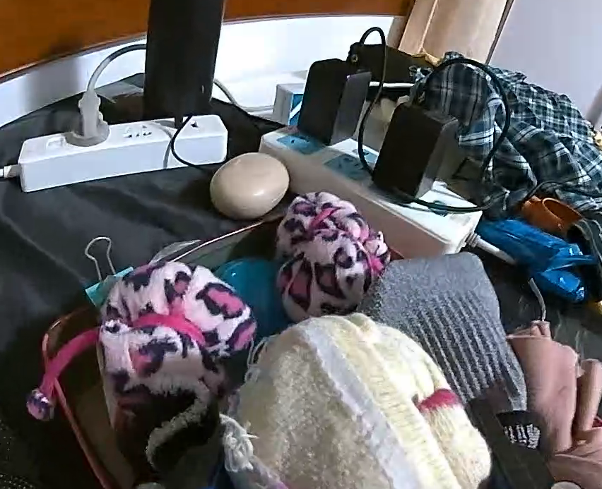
Taking depth into account, what's the distance between the spot at column 494, row 5 and the spot at column 200, row 372 in centimeters? A rough figure will do.
The distance separating the spot at column 494, row 5 and the spot at column 200, row 372 is roughly 129 centimeters.
At what distance from the camera does the spot at column 200, row 372 appear in centimeters? A rough figure will do.
The z-distance from the camera to the spot at column 200, row 372 is 13 centimeters.
Depth check: is the spot at column 494, row 5 in front of the spot at column 211, row 474 from the camera's point of view? (yes/no)
No
Looking at this photo, is the spot at column 544, row 245 or the spot at column 53, row 86 farther from where the picture was taken?
Ranking the spot at column 544, row 245 and the spot at column 53, row 86 by depth, the farther comes out as the spot at column 53, row 86.
Can you tell me which is farther away, the spot at column 116, row 480 or the spot at column 326, row 109?
Seen from the camera, of the spot at column 116, row 480 and the spot at column 326, row 109 the further one is the spot at column 326, row 109.
How much is the distance from the spot at column 544, row 245 to the spot at column 326, row 109 in centimeters? A rough figure will do.
The distance separating the spot at column 544, row 245 and the spot at column 326, row 109 is roughly 21 centimeters.
